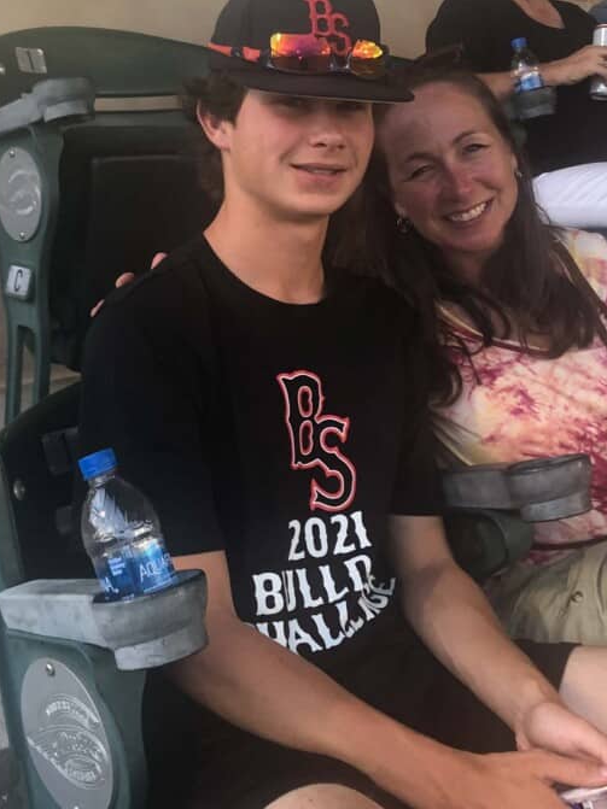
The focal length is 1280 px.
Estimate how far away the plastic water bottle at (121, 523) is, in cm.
111.5
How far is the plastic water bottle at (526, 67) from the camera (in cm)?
279.9
